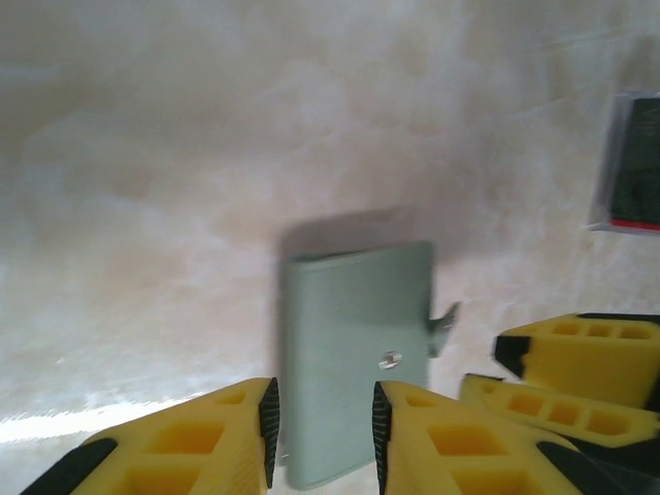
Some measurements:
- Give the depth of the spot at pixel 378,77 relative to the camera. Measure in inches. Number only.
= 6.8
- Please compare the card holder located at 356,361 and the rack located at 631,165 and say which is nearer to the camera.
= card holder
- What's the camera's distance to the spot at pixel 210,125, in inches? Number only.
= 5.4
